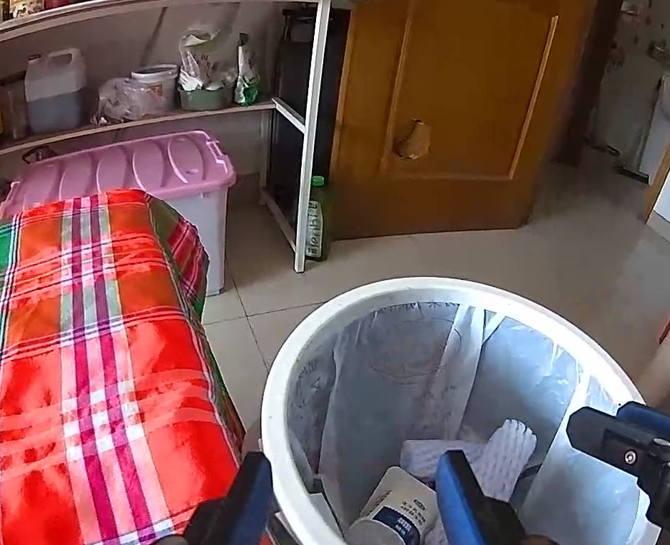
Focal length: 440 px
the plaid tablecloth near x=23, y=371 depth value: 20.4 cm
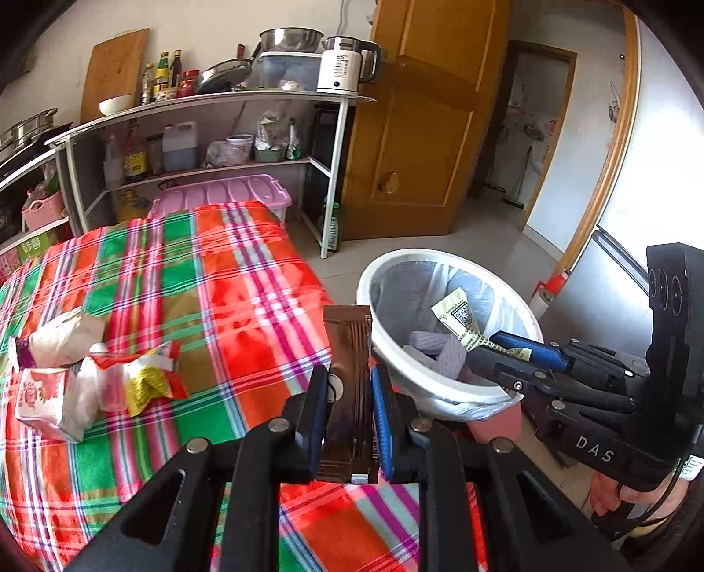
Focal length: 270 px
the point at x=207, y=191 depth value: 90.1 cm
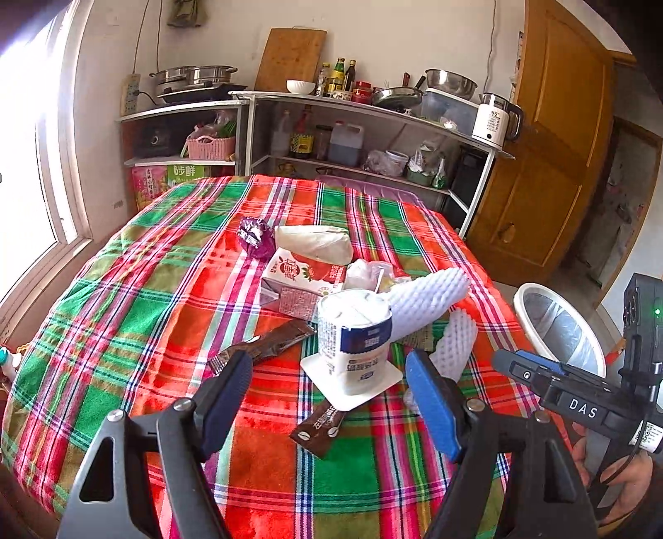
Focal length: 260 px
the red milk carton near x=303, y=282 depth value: 22.2 cm
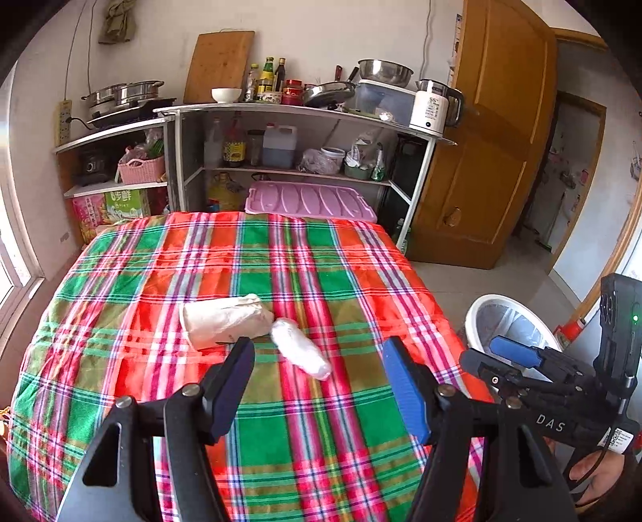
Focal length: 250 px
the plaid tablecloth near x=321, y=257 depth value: 37.4 cm
